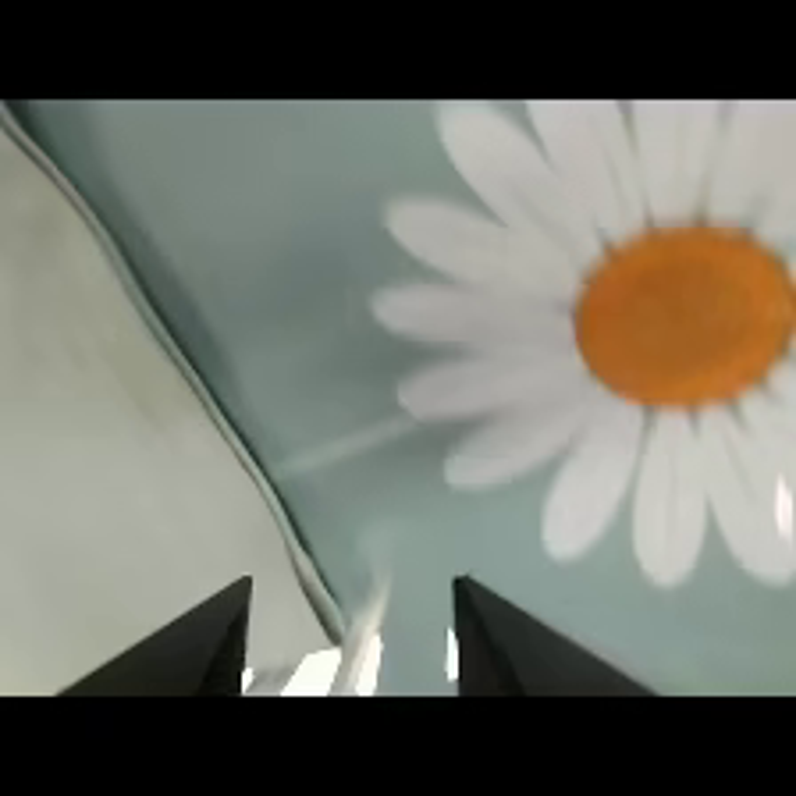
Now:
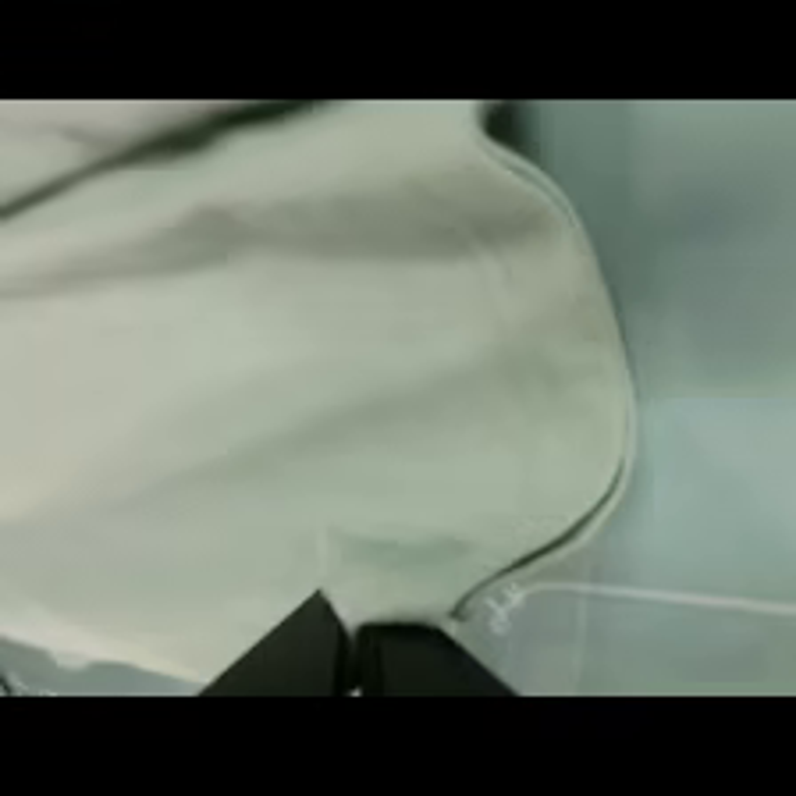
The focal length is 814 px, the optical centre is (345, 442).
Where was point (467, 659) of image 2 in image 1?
on the gripper
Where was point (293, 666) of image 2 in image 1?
on the gripper
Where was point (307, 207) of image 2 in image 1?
out of view
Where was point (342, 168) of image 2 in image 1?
out of view
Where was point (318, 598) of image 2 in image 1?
on the gripper
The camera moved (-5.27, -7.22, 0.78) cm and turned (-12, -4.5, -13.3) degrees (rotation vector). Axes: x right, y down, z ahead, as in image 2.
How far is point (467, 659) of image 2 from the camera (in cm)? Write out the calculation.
Match in image 1: it moves with the camera, so can't triangulate
Depth ≈ 14.6 cm
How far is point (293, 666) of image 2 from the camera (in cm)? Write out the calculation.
Match in image 1: it moves with the camera, so can't triangulate
Depth ≈ 14.1 cm
